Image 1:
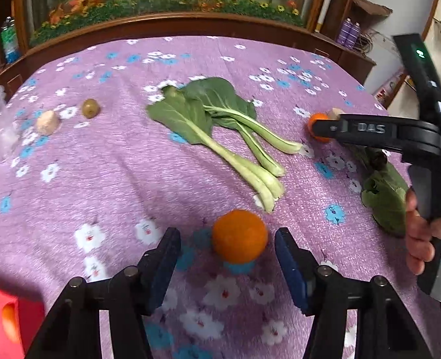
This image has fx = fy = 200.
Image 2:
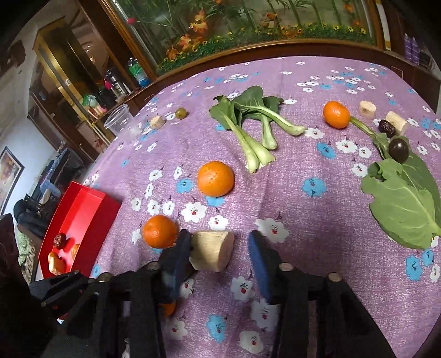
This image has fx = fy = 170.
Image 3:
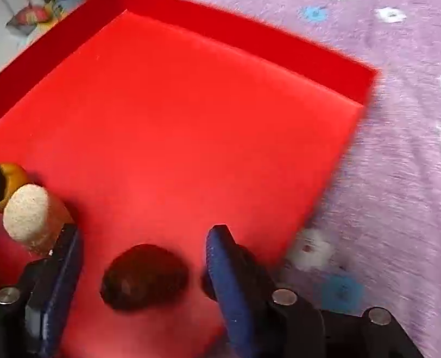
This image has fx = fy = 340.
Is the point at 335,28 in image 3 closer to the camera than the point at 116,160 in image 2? Yes
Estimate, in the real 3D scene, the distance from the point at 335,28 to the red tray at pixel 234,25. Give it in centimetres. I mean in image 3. 9.4 cm
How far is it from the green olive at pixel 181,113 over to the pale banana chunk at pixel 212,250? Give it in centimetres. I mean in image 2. 28.8 cm
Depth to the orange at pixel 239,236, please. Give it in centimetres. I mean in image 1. 11.4 cm
